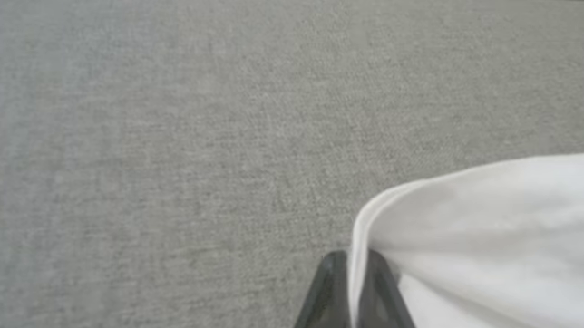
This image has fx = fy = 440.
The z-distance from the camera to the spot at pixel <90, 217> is 0.109 metres.
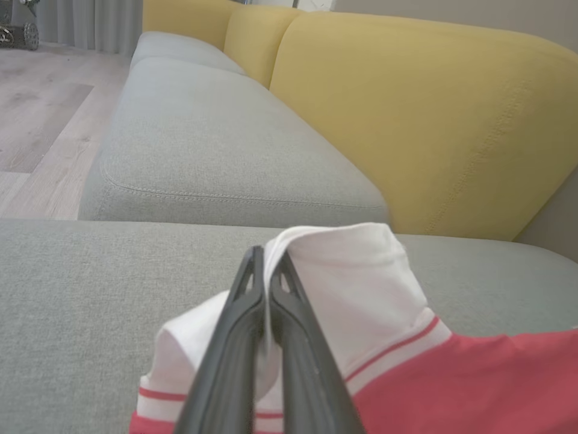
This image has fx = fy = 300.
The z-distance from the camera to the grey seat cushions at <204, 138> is 0.539 metres.
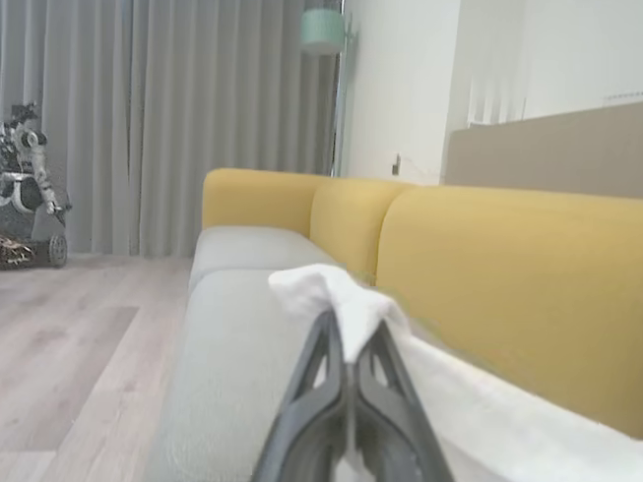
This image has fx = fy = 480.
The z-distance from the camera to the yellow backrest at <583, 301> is 0.691 metres.
